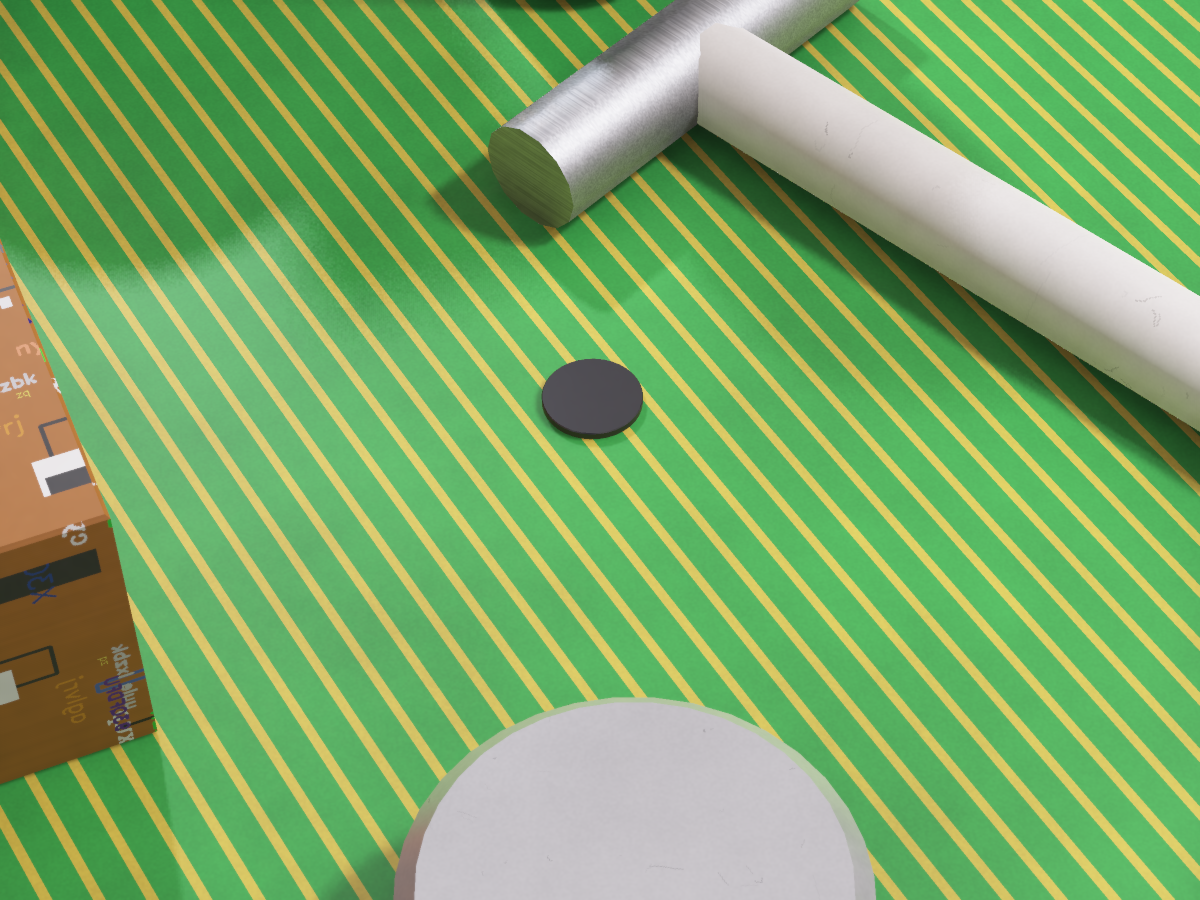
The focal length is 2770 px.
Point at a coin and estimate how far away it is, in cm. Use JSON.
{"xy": [592, 398], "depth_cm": 60.1}
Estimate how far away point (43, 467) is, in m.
0.503
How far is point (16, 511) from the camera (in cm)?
49.6
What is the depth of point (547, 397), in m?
0.601
